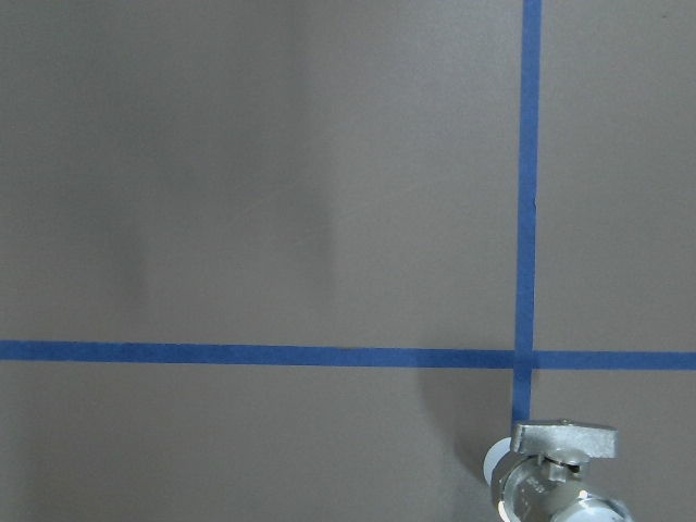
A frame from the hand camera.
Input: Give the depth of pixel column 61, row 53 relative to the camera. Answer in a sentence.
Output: From the viewpoint of this photo, pixel column 61, row 53 is 251 millimetres away.
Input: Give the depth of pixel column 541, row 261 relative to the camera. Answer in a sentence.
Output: From the viewpoint of this photo, pixel column 541, row 261 is 272 millimetres away.
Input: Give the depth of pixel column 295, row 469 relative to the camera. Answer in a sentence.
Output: From the viewpoint of this photo, pixel column 295, row 469 is 266 millimetres away.
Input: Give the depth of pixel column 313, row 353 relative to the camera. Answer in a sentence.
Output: From the viewpoint of this photo, pixel column 313, row 353 is 265 millimetres away.
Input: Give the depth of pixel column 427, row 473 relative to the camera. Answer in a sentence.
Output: From the viewpoint of this photo, pixel column 427, row 473 is 272 millimetres away.
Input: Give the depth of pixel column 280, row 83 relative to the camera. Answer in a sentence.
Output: From the viewpoint of this photo, pixel column 280, row 83 is 259 millimetres away.
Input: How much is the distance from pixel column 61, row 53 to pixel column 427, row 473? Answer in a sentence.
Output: Taking depth into account, pixel column 61, row 53 and pixel column 427, row 473 are 287 millimetres apart.
